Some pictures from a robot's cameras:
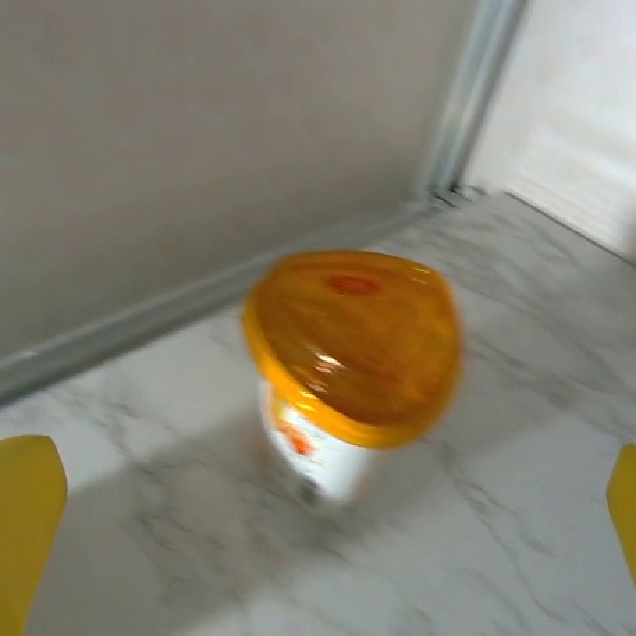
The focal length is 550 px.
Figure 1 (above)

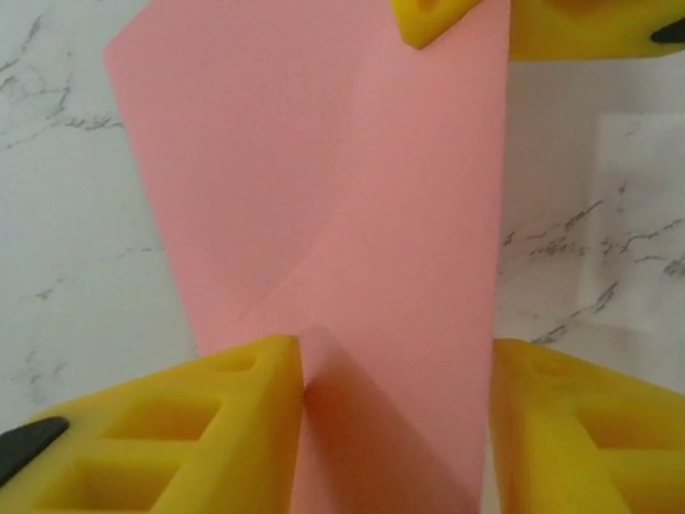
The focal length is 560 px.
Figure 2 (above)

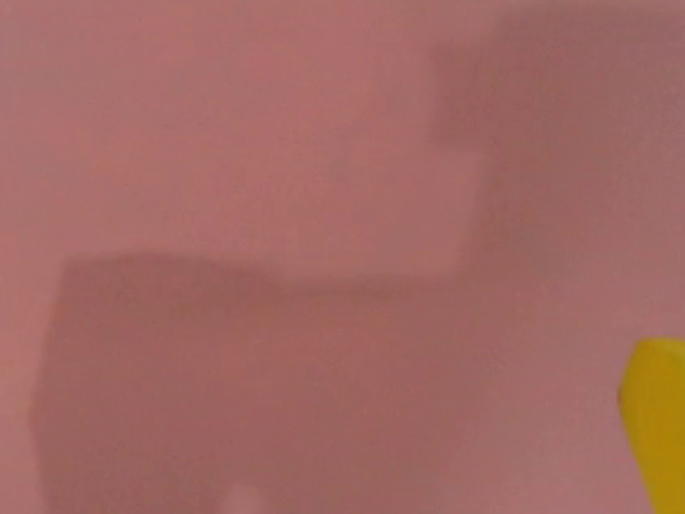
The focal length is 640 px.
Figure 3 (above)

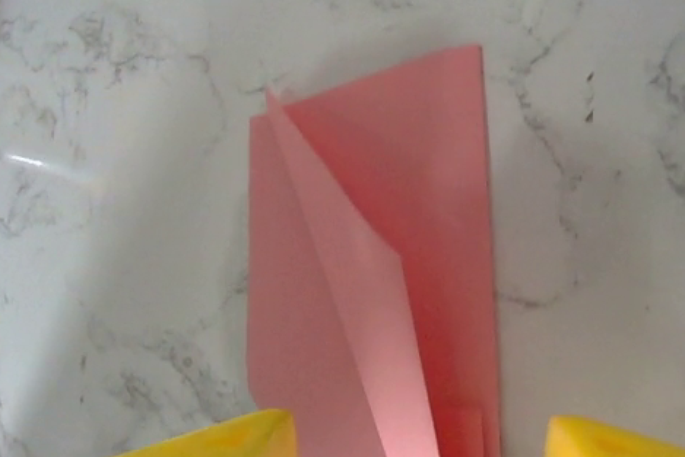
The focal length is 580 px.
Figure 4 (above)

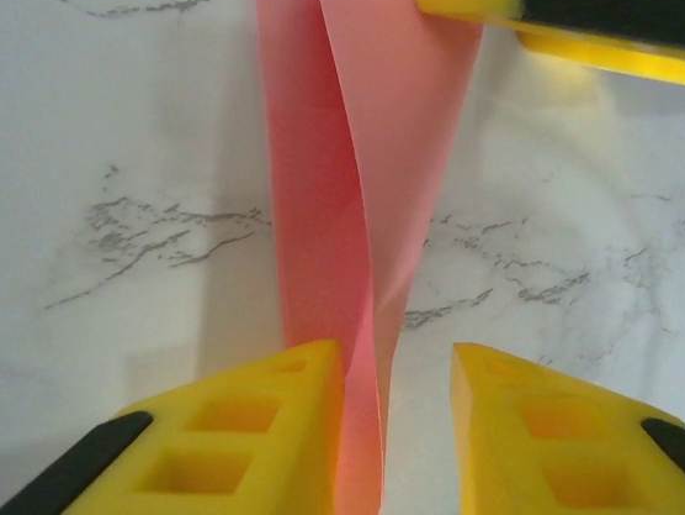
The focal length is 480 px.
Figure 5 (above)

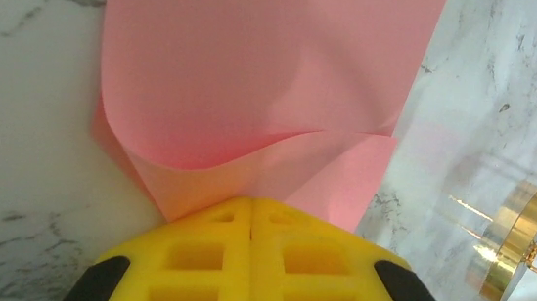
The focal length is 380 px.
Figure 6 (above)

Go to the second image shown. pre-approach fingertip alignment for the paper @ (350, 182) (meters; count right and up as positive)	(-0.008, 0.026)
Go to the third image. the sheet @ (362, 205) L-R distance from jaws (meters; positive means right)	0.013
